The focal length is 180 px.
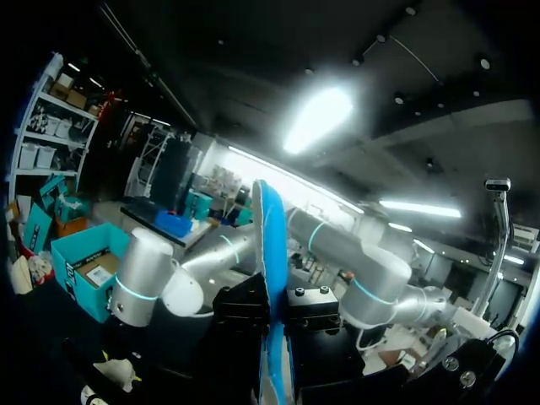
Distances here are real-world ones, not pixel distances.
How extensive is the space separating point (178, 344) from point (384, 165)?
4.247 metres

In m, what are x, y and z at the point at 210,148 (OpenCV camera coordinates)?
(-2.319, -2.145, 5.854)

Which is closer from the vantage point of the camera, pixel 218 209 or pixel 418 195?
pixel 418 195

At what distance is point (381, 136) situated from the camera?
2324 millimetres

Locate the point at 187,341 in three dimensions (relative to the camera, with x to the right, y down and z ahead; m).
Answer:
(-0.302, 0.460, 0.432)

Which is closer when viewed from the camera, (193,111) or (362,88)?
(362,88)

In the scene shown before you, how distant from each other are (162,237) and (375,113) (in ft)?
10.248

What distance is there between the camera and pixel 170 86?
116.98 inches

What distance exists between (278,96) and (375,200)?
4.477m

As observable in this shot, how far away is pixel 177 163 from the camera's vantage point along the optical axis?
1.597 meters

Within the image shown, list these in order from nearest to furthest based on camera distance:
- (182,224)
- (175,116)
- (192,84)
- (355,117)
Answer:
(182,224), (355,117), (192,84), (175,116)

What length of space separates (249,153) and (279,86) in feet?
11.541

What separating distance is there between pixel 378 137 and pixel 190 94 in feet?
14.094

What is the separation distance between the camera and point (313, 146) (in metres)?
4.281

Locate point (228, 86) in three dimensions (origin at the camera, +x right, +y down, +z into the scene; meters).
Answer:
(-0.960, -2.478, 2.939)

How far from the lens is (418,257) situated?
445.8cm

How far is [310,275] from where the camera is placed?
10.666ft

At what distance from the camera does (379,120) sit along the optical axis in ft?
7.336

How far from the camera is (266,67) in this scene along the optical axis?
212.7 cm

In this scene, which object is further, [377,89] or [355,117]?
[355,117]

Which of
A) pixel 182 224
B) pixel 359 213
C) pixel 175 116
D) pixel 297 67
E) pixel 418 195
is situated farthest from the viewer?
pixel 359 213

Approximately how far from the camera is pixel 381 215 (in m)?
5.827

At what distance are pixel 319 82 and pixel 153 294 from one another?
2.874m
